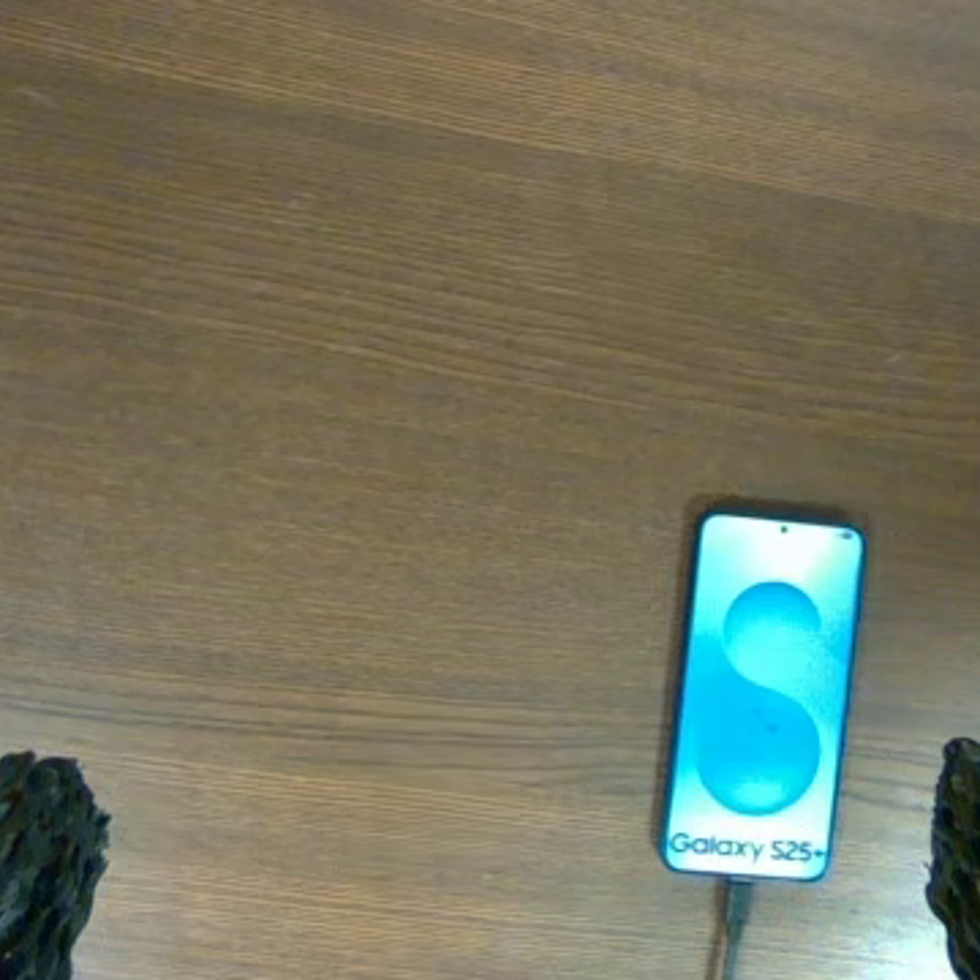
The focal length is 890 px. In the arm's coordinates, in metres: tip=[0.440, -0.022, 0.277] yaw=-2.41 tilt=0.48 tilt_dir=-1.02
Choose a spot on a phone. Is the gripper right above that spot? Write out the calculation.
Phone: at (777, 570)
Spot straight below the gripper: (454, 582)
Error right in the picture ≈ 0.140 m
Error up in the picture ≈ 0.006 m
Picture right, in the arm's axes = (cos(yaw), sin(yaw)) = (cos(-2.41), sin(-2.41)) = (-0.744, -0.668)
Picture up, in the arm's axes = (-sin(yaw), cos(yaw)) = (0.668, -0.744)
Move = error right · picture right + error up · picture up = 0.140 · (-0.744, -0.668) + 0.006 · (0.668, -0.744) = (-0.100, -0.098) m
Target = tip + move = (0.440, -0.022) + (-0.100, -0.098) = (0.340, -0.120) m
Length of the move = √((-0.100)² + (-0.098)²) = 0.140 m
Lined up (within 0.02 m)? 0.140 ≥ 0.02, so no
